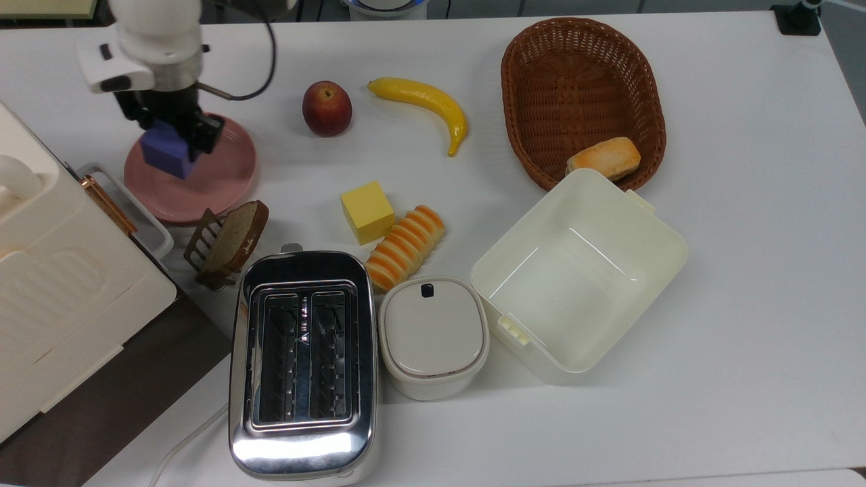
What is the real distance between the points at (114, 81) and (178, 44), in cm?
8.5
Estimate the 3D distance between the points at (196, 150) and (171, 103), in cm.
12.2
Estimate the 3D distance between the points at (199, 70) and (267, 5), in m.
0.115
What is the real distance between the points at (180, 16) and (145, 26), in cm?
3.5
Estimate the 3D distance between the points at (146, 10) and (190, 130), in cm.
23.7
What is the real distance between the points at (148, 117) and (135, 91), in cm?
6.9
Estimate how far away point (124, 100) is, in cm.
77.2
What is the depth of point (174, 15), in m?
0.594
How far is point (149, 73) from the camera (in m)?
0.653
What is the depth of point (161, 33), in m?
0.607
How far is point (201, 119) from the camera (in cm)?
77.1
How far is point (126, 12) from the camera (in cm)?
58.4
